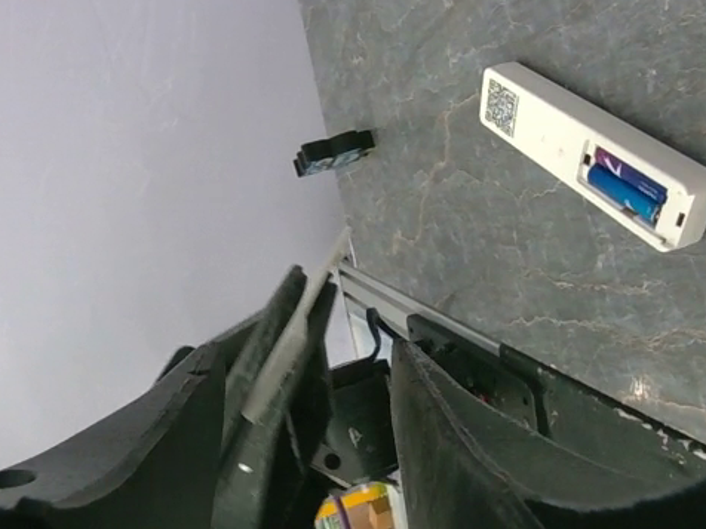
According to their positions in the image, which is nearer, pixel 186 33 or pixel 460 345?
pixel 460 345

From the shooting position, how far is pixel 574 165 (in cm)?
32.6

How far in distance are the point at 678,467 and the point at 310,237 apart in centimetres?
50.6

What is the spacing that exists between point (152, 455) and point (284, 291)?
0.272 feet

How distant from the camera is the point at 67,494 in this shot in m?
0.062

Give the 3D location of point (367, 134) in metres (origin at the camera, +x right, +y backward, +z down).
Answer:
(0.012, -0.604, -0.122)

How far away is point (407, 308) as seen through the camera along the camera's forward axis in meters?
0.644

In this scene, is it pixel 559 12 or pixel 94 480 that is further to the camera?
pixel 559 12

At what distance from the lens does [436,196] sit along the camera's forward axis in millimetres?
519

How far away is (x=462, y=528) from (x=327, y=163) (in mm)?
546

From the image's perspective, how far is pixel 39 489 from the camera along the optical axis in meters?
0.064

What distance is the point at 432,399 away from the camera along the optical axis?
10.4 cm

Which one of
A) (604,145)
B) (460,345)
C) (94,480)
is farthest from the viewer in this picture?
(460,345)

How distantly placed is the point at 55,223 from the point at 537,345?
520 millimetres

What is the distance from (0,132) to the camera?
648 mm

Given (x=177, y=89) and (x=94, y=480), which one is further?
(x=177, y=89)

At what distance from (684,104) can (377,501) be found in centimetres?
77.3

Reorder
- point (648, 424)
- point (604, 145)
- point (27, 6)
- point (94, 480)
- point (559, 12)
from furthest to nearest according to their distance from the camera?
point (27, 6), point (648, 424), point (559, 12), point (604, 145), point (94, 480)

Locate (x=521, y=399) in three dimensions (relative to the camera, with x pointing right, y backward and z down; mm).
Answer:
(120, -466, 97)

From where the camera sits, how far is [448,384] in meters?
0.113

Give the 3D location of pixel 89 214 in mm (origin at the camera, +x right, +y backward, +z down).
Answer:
(-291, -691, -56)

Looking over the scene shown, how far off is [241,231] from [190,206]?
0.065 meters

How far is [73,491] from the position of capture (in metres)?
0.063
